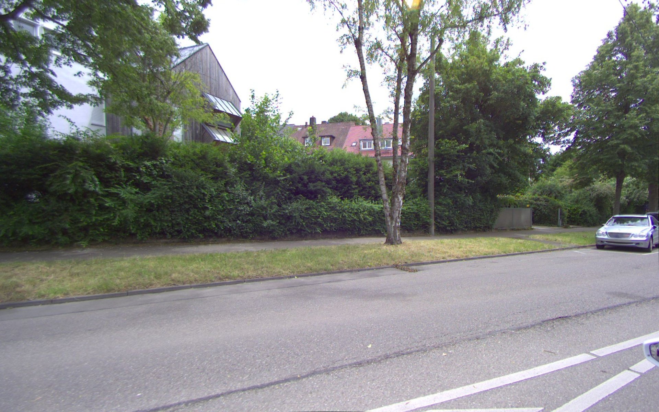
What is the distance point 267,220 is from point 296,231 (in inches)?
65.3

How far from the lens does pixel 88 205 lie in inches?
374

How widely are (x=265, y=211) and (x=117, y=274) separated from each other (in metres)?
5.94

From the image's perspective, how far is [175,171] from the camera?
10.3m

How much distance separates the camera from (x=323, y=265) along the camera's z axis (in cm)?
814

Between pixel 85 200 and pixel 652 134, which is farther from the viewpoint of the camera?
pixel 652 134

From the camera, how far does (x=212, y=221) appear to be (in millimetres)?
10996

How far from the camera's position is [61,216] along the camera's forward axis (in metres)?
9.10

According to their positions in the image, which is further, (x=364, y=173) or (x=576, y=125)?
(x=576, y=125)

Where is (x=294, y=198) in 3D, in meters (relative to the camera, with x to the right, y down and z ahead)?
(-1.43, -0.37, 12.97)

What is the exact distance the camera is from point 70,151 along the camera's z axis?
935 centimetres

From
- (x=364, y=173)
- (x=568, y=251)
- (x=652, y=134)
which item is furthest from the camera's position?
(x=652, y=134)

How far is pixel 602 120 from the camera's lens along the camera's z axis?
18.6 m

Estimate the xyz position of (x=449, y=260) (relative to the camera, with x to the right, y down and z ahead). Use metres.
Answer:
(3.44, 1.45, 9.90)

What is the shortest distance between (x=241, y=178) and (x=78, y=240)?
498 centimetres

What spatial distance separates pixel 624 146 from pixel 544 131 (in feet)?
12.3

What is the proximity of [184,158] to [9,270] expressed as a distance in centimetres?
553

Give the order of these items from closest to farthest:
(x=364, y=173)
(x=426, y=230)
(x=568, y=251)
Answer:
(x=568, y=251), (x=364, y=173), (x=426, y=230)

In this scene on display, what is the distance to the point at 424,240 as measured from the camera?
11.9 m

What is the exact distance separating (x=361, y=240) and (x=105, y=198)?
842 cm

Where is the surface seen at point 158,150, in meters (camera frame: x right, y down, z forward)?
(-5.43, -1.73, 10.57)

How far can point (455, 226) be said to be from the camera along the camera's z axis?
17.7 m

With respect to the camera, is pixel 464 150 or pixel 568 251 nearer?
pixel 568 251
